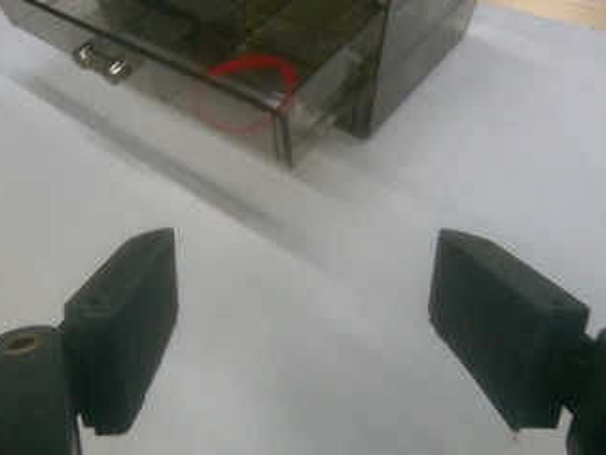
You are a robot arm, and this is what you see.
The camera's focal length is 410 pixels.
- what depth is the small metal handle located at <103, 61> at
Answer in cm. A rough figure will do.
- 19 centimetres
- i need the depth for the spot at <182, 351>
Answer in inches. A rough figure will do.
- 6 inches
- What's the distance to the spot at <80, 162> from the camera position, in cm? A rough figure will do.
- 22 centimetres
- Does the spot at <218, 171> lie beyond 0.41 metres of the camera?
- no
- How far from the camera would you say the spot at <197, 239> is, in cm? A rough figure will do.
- 19 centimetres
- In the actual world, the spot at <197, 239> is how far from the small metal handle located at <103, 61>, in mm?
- 99 millimetres
